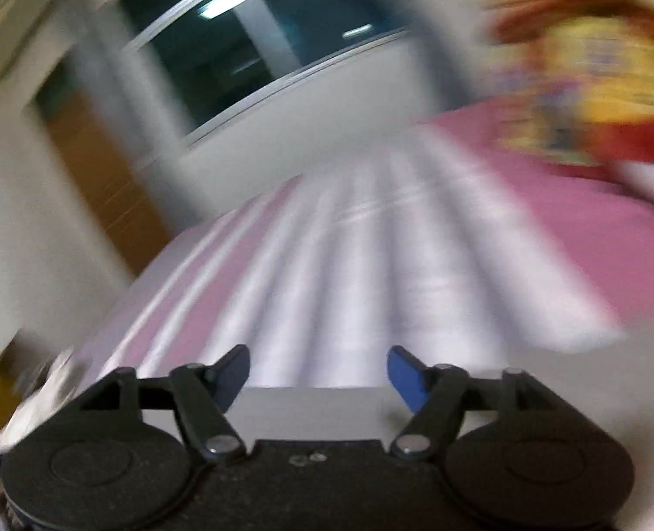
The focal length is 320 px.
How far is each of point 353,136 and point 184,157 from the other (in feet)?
3.684

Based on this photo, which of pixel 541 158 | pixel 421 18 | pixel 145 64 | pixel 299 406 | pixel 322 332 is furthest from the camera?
pixel 145 64

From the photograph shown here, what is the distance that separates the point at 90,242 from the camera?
2.269 metres

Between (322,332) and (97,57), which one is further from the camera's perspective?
(97,57)

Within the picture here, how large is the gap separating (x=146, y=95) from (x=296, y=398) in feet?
7.632

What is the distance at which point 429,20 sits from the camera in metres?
1.343

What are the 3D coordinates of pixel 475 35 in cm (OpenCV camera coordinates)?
(87.2, -134.6, 139.8)

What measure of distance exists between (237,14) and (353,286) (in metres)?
2.059

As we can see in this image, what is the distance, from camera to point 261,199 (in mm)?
1189

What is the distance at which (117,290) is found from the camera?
2441 millimetres

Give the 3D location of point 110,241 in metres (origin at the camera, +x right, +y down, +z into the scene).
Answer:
(-1.789, -0.215, 2.264)

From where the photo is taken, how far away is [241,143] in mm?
1924

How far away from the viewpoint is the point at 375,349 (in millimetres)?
290

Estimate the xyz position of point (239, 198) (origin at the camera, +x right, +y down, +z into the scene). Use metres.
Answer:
(-0.582, -0.450, 2.095)

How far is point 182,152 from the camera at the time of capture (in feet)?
6.452

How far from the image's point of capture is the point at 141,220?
2.166m

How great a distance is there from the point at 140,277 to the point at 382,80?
1626 millimetres

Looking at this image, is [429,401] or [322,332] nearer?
[429,401]

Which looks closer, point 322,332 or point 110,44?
point 322,332

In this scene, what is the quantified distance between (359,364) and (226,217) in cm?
112.6

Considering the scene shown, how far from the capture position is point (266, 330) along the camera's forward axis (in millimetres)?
404

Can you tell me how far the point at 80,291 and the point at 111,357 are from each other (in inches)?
81.90

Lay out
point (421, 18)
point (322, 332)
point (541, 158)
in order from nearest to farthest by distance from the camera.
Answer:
1. point (322, 332)
2. point (541, 158)
3. point (421, 18)
